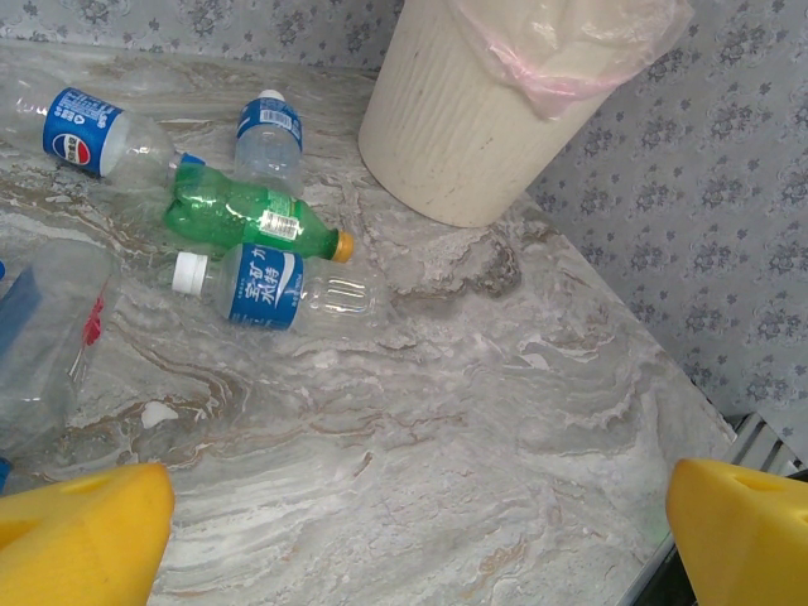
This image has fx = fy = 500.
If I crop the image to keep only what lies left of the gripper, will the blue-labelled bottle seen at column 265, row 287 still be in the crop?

yes

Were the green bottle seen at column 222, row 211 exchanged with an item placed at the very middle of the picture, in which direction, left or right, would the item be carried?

left

